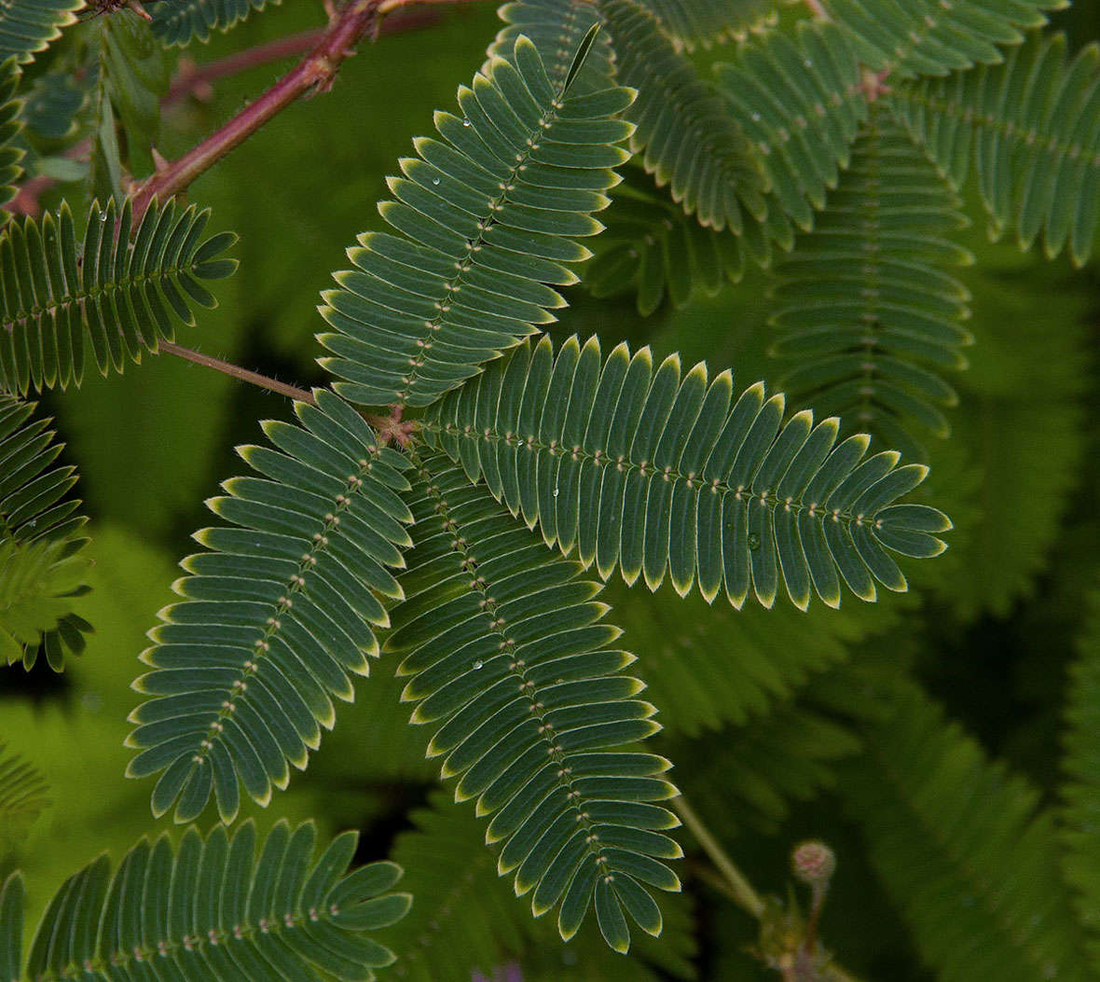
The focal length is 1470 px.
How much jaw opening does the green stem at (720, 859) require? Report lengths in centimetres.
approximately 0.2 centimetres

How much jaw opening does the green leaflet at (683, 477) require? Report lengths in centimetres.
approximately 2.2 centimetres

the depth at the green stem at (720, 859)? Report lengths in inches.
approximately 7.0 inches

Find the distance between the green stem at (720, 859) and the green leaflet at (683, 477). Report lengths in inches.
approximately 2.2 inches

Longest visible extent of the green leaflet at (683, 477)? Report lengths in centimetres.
approximately 5.2 centimetres

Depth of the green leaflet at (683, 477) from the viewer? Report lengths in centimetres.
approximately 14.4 centimetres

